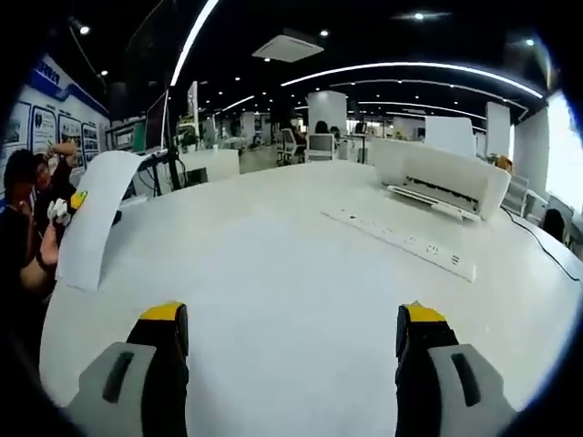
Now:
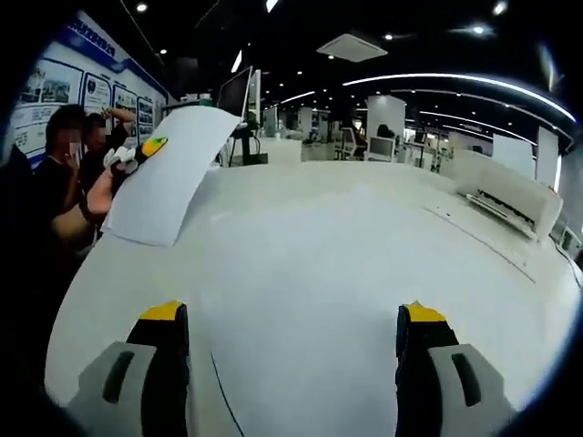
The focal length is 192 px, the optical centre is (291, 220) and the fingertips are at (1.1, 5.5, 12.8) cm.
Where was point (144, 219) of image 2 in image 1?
[79, 267]
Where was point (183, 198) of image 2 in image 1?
[99, 247]
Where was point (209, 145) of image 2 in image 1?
[115, 193]
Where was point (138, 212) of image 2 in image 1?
[75, 261]
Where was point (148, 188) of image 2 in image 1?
[78, 239]
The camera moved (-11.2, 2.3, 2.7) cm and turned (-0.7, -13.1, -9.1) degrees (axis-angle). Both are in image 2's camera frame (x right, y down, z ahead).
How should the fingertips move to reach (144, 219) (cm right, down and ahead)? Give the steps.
Match in image 1: (79, 267)
Lens distortion: too large to triangulate
Depth ≈ 20.4 cm
Right of the camera ≈ -20.0 cm
Down from the camera ≈ -0.1 cm
From the fingertips = (right, down, depth) - fingertips = (-20.0, -0.1, 20.4) - (1.1, 5.5, 12.8) = (-21.1, -5.6, 7.6) cm
If I closed now, would that point be between the fingertips? no
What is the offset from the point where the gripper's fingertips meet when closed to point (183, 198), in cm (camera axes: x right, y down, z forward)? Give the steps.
Match in image 1: (99, 247)
Lens distortion: large, but it has little effect on this depth
Without the rotation = (99, 247) rotated by (0.7, 13.1, 9.1) degrees = (170, 218)
Parallax in y = 218 - 198 = 20 px
Pixels from centre = 218 - 220 = -2 px
Depth = (focal length * move down - pixels from centre * move ahead) / parallax = (192 * 2.3 - (-2) * 2.7) / 20 = (441.6 - (-5.4)) / 20 = 447 / 20 = 22.4 cm
Right of the camera ≈ -14.3 cm
Down from the camera ≈ -2.9 cm
From the fingertips = (right, down, depth) - fingertips = (-14.3, -2.9, 22.4) - (1.1, 5.5, 12.8) = (-15.4, -8.4, 9.6) cm
If I closed now, would that point be between the fingertips? no
